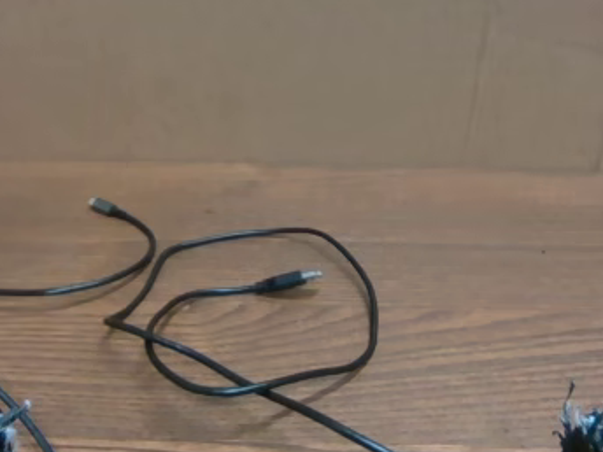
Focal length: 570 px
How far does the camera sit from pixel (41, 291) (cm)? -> 40.6 centimetres.
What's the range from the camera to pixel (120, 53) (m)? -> 0.579 metres.
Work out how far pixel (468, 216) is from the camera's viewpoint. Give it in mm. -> 527 millimetres.
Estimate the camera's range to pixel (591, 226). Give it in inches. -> 20.1 inches.
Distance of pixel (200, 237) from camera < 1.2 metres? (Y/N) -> Y.
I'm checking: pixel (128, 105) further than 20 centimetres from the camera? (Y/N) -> Y.
